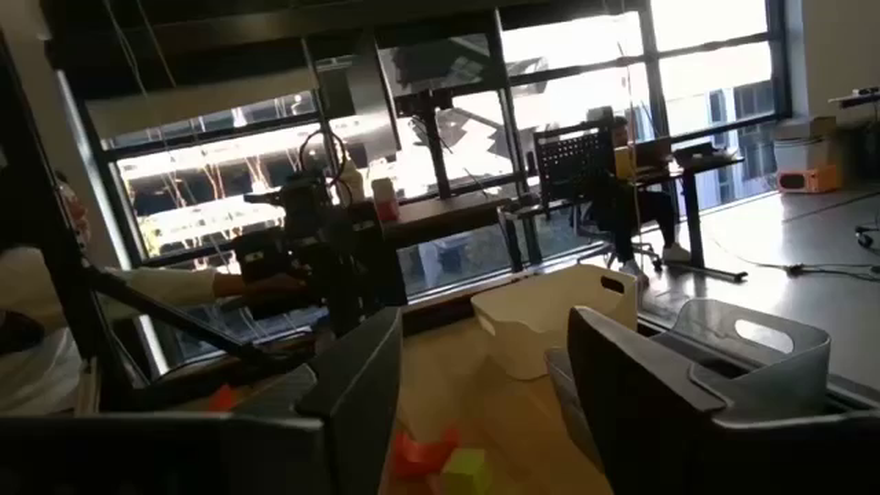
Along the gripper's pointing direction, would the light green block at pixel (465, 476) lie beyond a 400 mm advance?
nope
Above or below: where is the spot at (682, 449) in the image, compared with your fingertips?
below
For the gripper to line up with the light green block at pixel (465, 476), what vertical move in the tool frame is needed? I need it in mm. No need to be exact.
down: 244
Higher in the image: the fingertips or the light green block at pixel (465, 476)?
the fingertips
